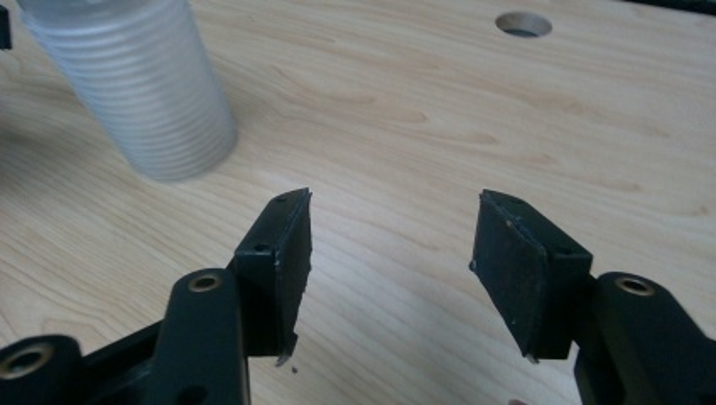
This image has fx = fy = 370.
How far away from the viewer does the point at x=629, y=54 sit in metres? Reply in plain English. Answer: Its depth is about 0.298 m.
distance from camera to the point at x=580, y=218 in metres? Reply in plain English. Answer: Maybe 0.201 m.
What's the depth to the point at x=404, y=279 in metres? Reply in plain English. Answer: 0.182 m.
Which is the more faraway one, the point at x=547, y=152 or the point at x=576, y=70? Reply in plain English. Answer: The point at x=576, y=70 sits farther back.
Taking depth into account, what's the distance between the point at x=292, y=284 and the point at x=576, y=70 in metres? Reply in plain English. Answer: Somewhere around 0.304 m.
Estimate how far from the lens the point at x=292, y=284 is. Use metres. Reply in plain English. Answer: 0.082 m, roughly.
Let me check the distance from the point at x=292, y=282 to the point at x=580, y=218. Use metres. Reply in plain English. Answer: Approximately 0.181 m.
